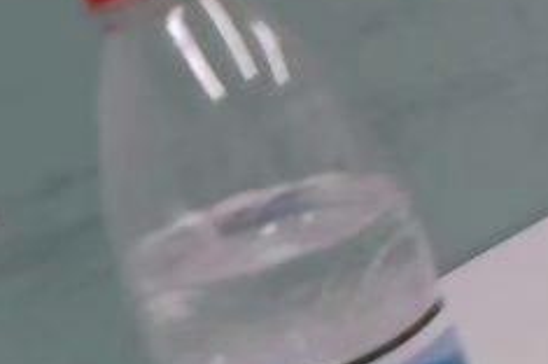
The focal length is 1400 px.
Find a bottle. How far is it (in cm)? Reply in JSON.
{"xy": [276, 262], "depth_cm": 27.3}
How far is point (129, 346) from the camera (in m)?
0.603
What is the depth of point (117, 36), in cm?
28.6
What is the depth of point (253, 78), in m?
0.279
